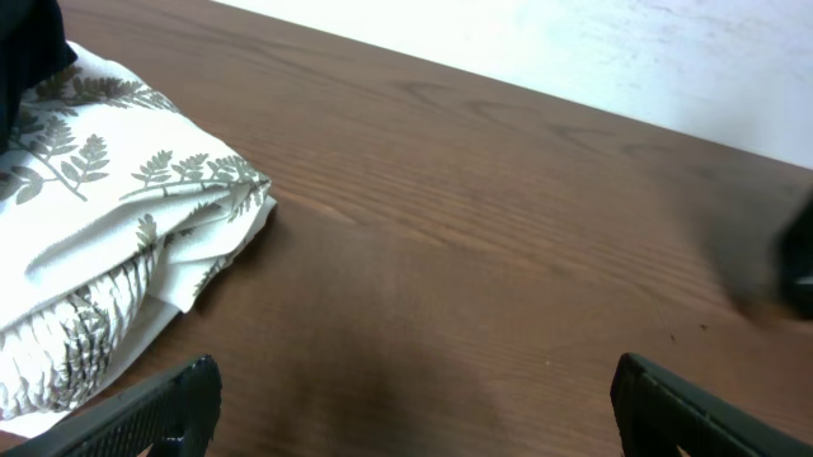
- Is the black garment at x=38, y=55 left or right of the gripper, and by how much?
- 14.3 centimetres left
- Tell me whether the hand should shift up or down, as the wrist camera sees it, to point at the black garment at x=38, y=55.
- up
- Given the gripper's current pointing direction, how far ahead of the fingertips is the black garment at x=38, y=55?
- 10.1 centimetres
